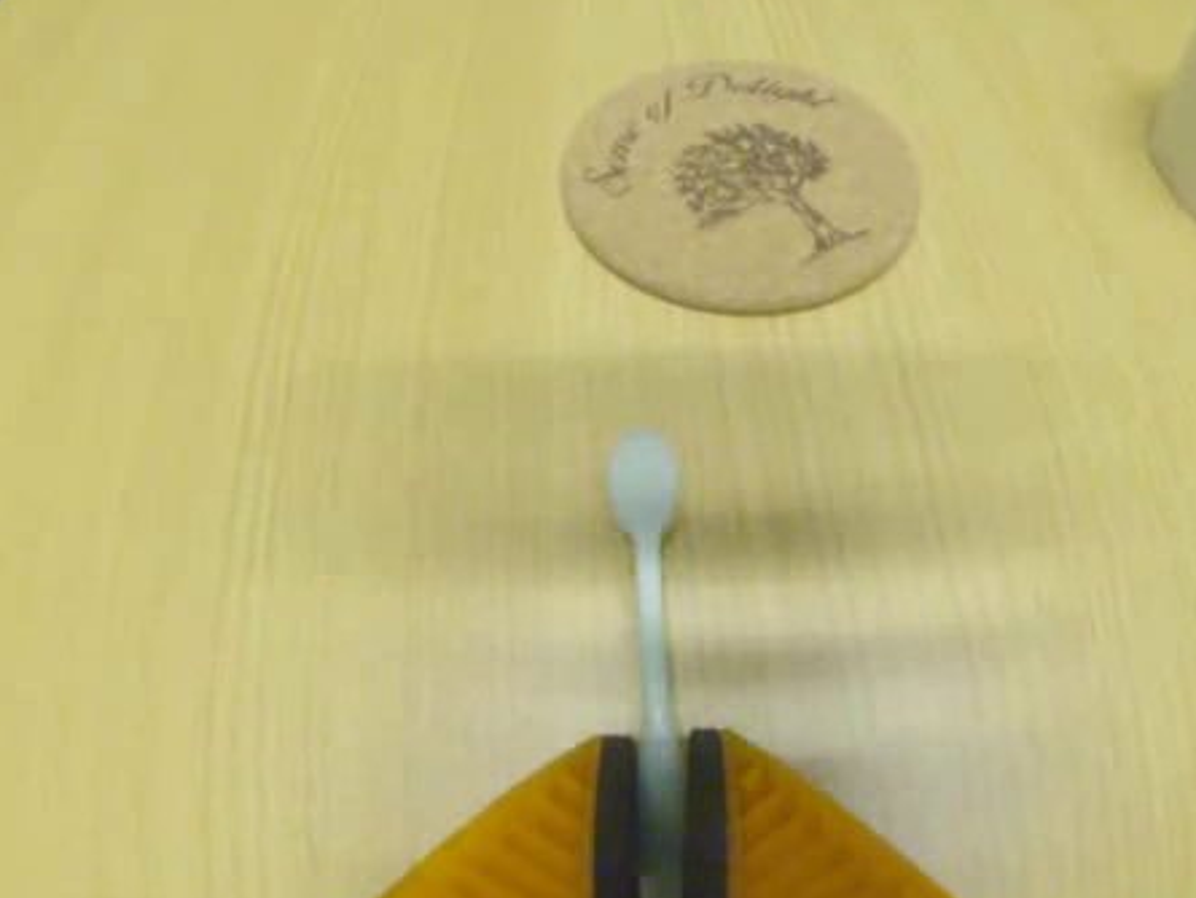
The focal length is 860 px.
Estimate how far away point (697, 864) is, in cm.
10.5
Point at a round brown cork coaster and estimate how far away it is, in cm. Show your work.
Pixel: (737, 170)
Opposite edges: (563, 189), (917, 189)
Size in the image = 917 - 563 = 354 px
Real size ≈ 10.2 cm
Depth = focal length · real size / size in the image = 860 · 10.2 / 354 = 24.8 cm
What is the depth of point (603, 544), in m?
0.186
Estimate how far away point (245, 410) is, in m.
0.206
